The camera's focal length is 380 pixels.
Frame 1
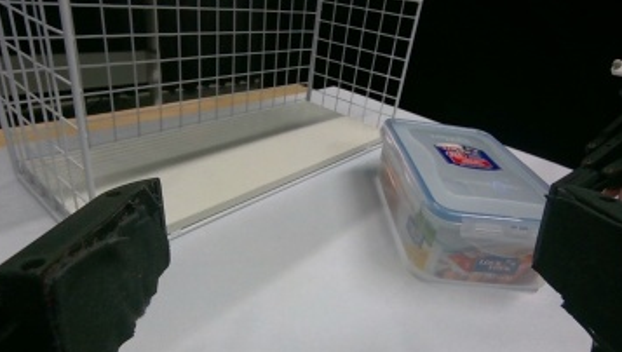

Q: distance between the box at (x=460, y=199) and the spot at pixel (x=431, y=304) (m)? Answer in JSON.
{"answer_m": 0.078}

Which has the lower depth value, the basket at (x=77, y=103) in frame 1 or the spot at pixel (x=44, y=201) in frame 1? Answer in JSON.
{"answer": "basket at (x=77, y=103) in frame 1"}

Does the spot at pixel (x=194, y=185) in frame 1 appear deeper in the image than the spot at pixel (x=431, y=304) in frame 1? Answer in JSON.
{"answer": true}

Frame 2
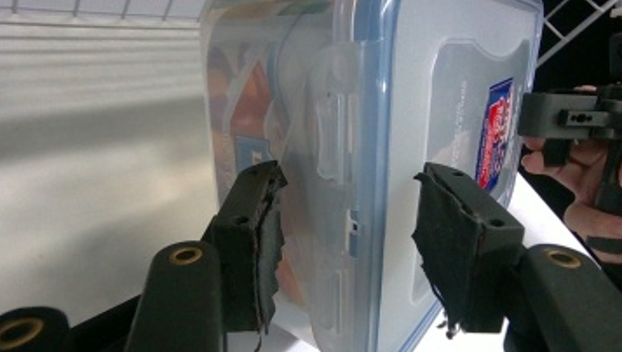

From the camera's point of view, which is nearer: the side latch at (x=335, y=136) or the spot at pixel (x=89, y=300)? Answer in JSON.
{"answer": "side latch at (x=335, y=136)"}

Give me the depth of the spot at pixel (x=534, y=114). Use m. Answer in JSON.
{"answer_m": 0.206}

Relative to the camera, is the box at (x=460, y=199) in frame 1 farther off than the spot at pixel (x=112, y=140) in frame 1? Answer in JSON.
{"answer": false}

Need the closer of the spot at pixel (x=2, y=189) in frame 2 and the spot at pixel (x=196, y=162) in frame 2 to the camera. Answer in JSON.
{"answer": "spot at pixel (x=2, y=189) in frame 2"}

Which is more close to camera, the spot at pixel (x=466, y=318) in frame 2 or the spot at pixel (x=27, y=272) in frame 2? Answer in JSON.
{"answer": "spot at pixel (x=466, y=318) in frame 2"}

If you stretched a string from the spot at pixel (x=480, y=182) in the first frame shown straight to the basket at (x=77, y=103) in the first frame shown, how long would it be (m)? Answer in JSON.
{"answer_m": 0.281}

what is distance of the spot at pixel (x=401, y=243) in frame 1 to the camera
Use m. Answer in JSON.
{"answer_m": 0.325}

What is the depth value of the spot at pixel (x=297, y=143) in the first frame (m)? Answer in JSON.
{"answer_m": 0.455}

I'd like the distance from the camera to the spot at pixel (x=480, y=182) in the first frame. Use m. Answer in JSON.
{"answer_m": 0.299}

